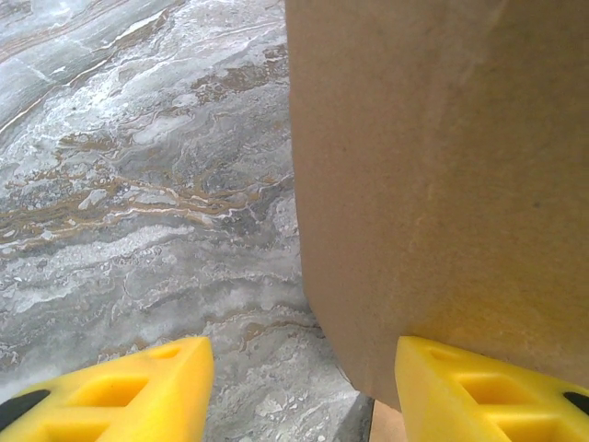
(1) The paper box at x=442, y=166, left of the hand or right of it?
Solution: right
